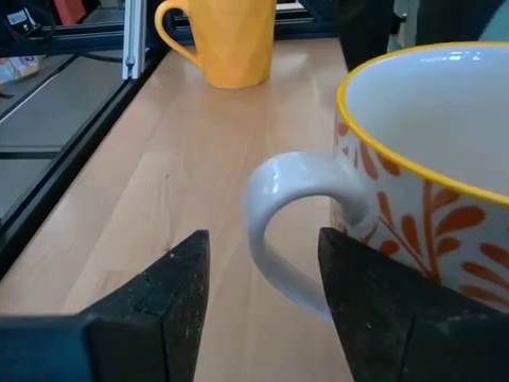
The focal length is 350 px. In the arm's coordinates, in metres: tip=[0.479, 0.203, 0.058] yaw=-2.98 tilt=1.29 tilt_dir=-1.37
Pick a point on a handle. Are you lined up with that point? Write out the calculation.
Handle: at (288, 227)
Spot straight below the gripper: (264, 249)
Gap right in the image ≈ 0.016 m
Gap up in the image ≈ 0.073 m
Image right, in the arm's axes = (cos(yaw), sin(yaw)) = (cos(-2.98), sin(-2.98)) = (-0.987, -0.161)
Image up, in the arm's axes = (-sin(yaw), cos(yaw)) = (0.161, -0.987)
Move = gap right * image right + gap up * image up = 0.016 * (-0.987, -0.161) + 0.073 * (0.161, -0.987) = (-0.004, -0.075) m
Goal = tip + move = (0.479, 0.203) + (-0.004, -0.075) = (0.475, 0.128) m
Distance to move = sqrt((-0.004)^2 + (-0.075)^2) = 0.075 m
Lined up (within 0.02 m)? 0.075 >= 0.02, so no
